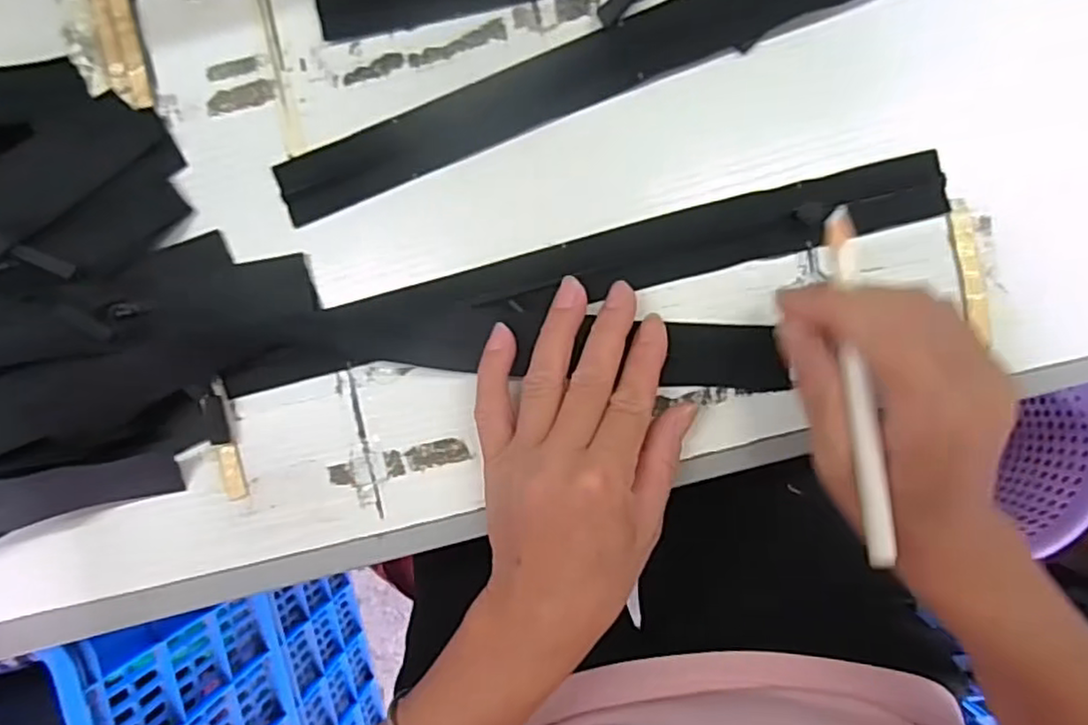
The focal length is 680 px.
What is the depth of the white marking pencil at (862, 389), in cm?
26.4
